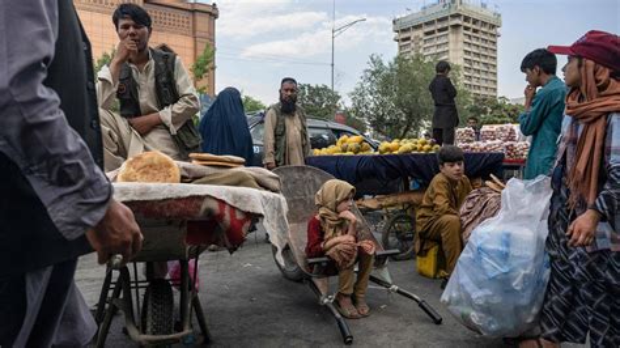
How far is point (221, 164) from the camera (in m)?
2.387
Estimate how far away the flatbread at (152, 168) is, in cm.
220.5
